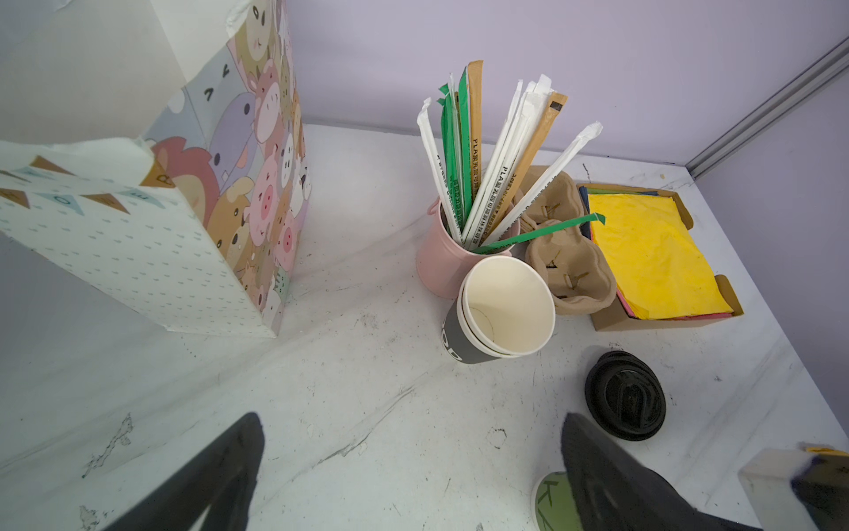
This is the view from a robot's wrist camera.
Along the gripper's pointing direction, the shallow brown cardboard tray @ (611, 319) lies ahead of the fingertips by 26.1 centimetres.
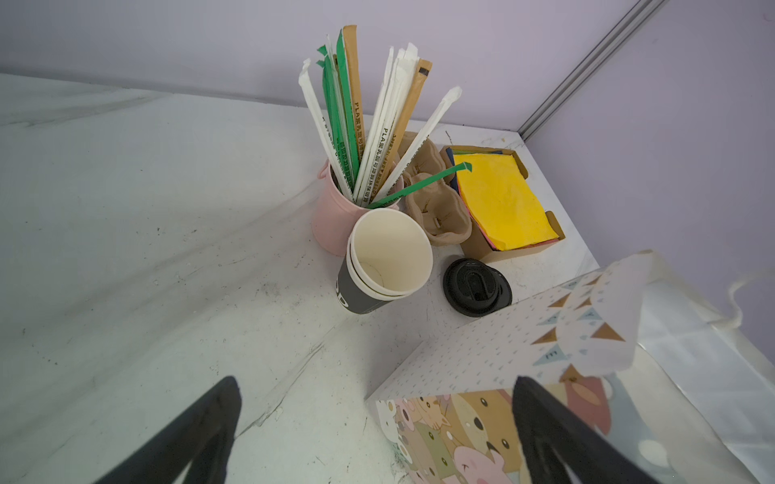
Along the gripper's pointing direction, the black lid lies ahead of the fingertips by 27.6 centimetres.
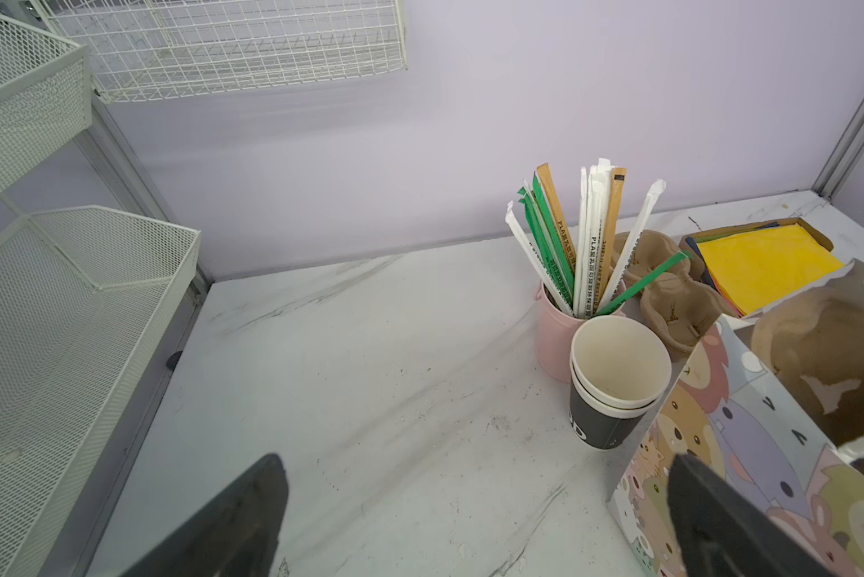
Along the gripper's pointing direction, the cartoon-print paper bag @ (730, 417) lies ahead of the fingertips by 7.9 centimetres.
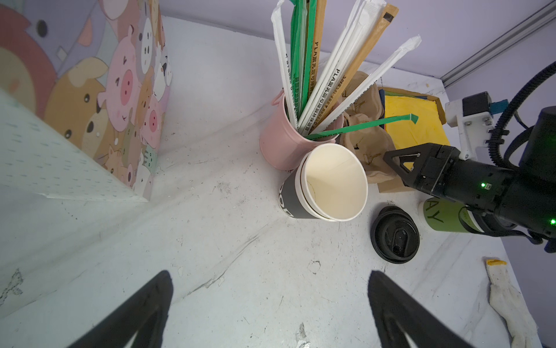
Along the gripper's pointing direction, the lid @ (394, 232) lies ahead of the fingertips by 20.9 centimetres.
